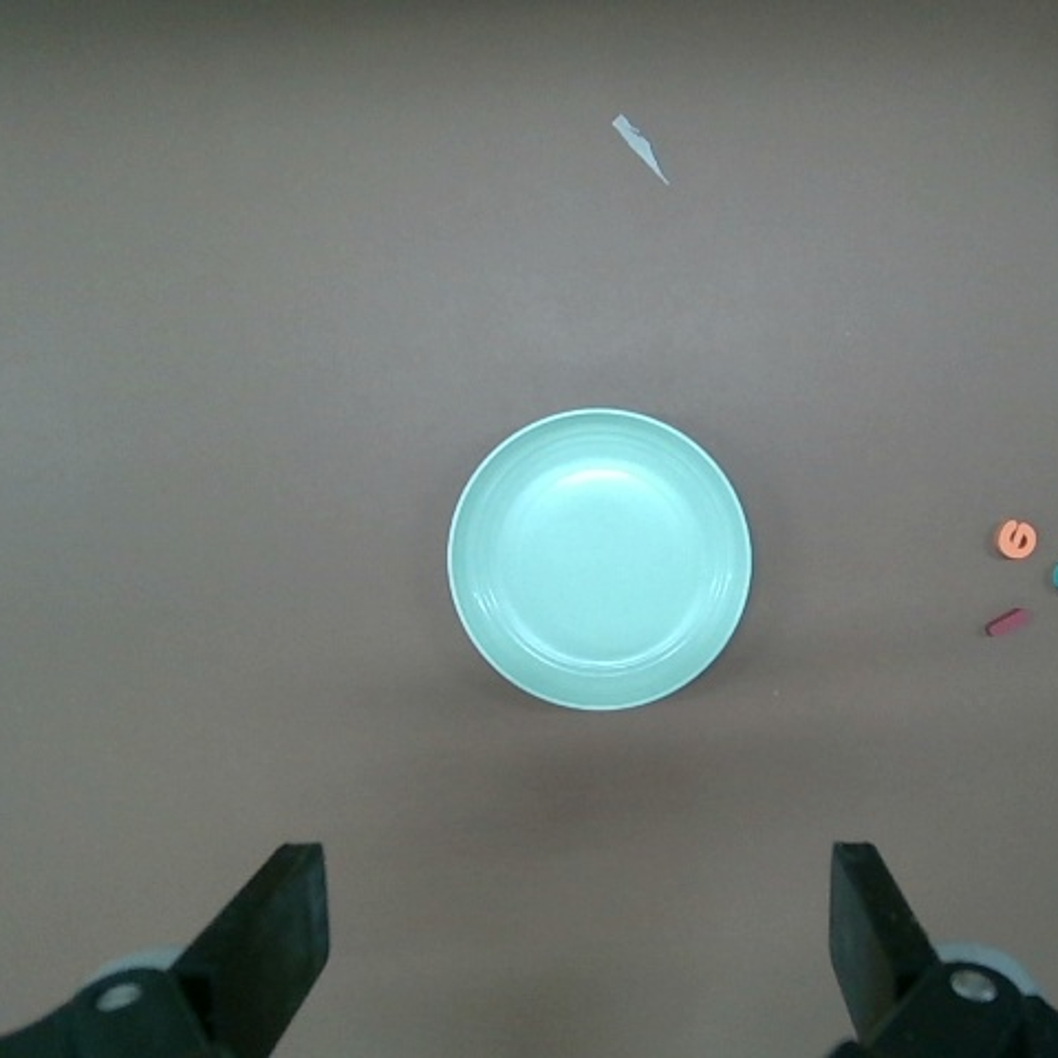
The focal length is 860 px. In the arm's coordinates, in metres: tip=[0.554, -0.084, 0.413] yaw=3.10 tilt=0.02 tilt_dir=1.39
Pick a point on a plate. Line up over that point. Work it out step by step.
Plate: at (596, 541)
Going straight down, the gripper lands at: (622, 564)
Gap right in the picture ~ -0.017 m
Gap up in the picture ~ 0.016 m
Picture right, in the arm's axes = (cos(yaw), sin(yaw)) = (cos(3.10), sin(3.10)) = (-0.999, 0.042)
Picture up, in the arm's axes = (-sin(yaw), cos(yaw)) = (-0.042, -0.999)
Move = gap right * picture right + gap up * picture up = -0.017 * (-0.999, 0.042) + 0.016 * (-0.042, -0.999) = (0.016, -0.017) m
Target = tip + move = (0.554, -0.084) + (0.016, -0.017) = (0.570, -0.101) m
Distance to move = sqrt(0.016**2 + (-0.017)**2) = 0.023 m
Lined up to begin with (within 0.02 m)? 0.023 >= 0.02, so no
